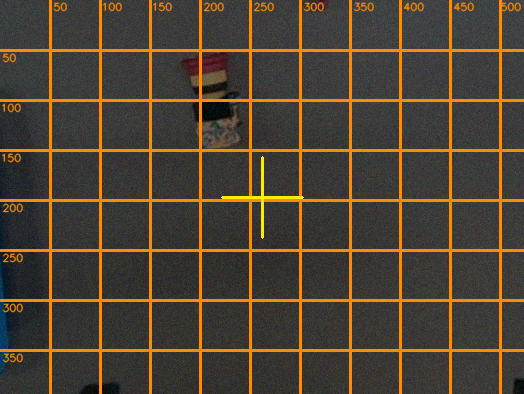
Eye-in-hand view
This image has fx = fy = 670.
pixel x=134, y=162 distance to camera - 60.0cm
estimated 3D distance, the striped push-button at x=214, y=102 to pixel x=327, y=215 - 13.8cm
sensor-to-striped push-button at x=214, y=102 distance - 54.9cm
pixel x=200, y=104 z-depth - 55.2cm
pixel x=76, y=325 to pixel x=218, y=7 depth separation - 8.4cm
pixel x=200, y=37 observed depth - 56.7cm
